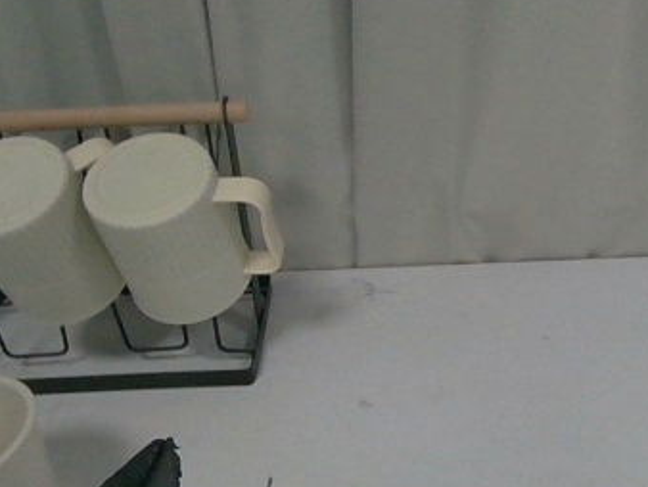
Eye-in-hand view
Judging by depth only, is pixel (215,415) nearer to the viewer than pixel (443,183)? (Y/N) Y.
What depth does the camera see pixel (428,430) at in inches? Digits only. 18.2
which is deeper pixel (551,58) or pixel (562,265) pixel (562,265)
Find the depth of pixel (574,196). Report lengths in inches. Digits only. 23.0
Give the 3D distance separating pixel (443,183) and pixel (574,196). Report lengths in inches. Digits only. 4.1
What's the depth of pixel (393,269) in this frame in inches? Digits only. 24.9
Give an estimate of the distance between pixel (428,430) and pixel (551,58). Report lengths in inches. Digits only. 10.5
